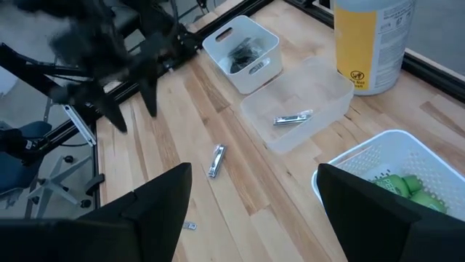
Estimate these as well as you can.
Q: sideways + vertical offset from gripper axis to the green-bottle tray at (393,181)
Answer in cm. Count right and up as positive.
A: [22.1, -12.8]
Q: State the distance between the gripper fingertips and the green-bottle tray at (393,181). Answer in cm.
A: 32.0
